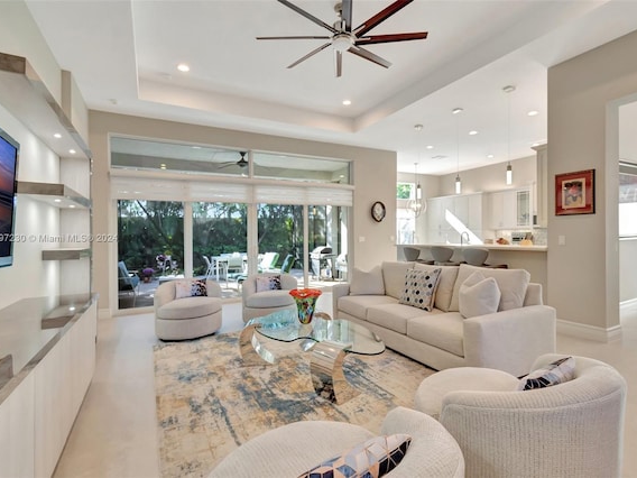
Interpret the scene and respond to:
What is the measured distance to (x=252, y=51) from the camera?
4.02 meters

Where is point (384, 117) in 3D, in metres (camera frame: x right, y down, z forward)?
(1.12, -2.05, 5.54)

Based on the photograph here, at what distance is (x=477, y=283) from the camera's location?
2.89 m

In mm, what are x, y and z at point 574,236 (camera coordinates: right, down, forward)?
(3025, -33, 3769)

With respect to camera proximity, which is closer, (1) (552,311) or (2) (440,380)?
(2) (440,380)

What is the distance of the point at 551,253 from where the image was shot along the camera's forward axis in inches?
157

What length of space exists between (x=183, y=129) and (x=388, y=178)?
4.44 m

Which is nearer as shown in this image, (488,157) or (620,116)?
(620,116)

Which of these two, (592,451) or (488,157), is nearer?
(592,451)

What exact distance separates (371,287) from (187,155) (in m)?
3.99

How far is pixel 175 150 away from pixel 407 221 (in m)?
7.50

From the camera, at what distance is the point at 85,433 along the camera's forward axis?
2139mm

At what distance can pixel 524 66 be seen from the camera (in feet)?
12.6

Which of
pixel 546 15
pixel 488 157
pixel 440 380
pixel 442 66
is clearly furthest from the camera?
pixel 488 157

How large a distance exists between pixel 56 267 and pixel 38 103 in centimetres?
189

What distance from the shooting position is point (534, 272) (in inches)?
173

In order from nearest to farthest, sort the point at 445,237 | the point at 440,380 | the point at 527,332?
1. the point at 440,380
2. the point at 527,332
3. the point at 445,237

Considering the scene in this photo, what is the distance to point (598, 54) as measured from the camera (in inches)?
137

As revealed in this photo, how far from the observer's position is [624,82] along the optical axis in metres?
3.29

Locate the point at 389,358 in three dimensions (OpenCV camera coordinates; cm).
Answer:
(70, 116, 319)

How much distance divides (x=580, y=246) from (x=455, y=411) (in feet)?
12.0

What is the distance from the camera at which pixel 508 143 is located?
7.17 metres

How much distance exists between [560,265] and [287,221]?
462cm
